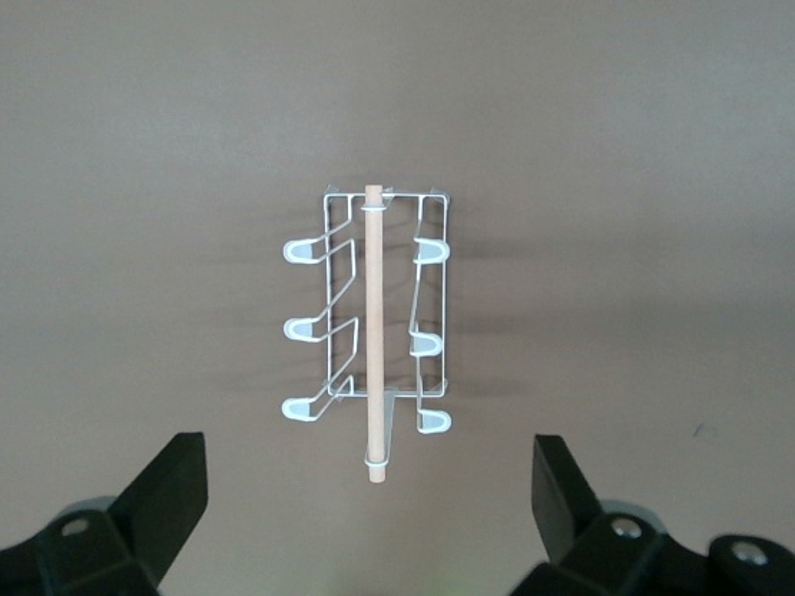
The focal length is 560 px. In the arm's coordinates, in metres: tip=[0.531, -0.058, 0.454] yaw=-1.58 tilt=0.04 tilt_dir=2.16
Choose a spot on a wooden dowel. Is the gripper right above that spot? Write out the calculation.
Wooden dowel: at (373, 191)
Going straight down, the gripper lands at: (409, 268)
Error right in the picture ≈ -0.022 m
Error up in the picture ≈ 0.084 m
Picture right, in the arm's axes = (cos(yaw), sin(yaw)) = (cos(-1.58), sin(-1.58)) = (-0.009, -1.000)
Picture up, in the arm's axes = (-sin(yaw), cos(yaw)) = (1.000, -0.009)
Move = error right * picture right + error up * picture up = -0.022 * (-0.009, -1.000) + 0.084 * (1.000, -0.009) = (0.084, 0.021) m
Target = tip + move = (0.531, -0.058) + (0.084, 0.021) = (0.615, -0.037) m
Distance to move = sqrt(0.084^2 + 0.021^2) = 0.087 m
Lined up (within 0.02 m)? 0.087 >= 0.02, so no
